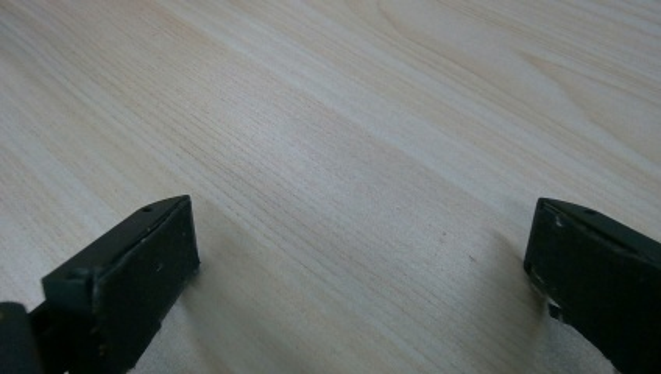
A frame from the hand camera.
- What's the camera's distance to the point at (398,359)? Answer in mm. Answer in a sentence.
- In camera coordinates, the point at (398,359) has a depth of 90 mm.
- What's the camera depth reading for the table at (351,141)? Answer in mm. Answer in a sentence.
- The range from the camera to the table at (351,141) is 121 mm.
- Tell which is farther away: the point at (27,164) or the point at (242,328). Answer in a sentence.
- Between the point at (27,164) and the point at (242,328), the one lying at greater depth is the point at (27,164).
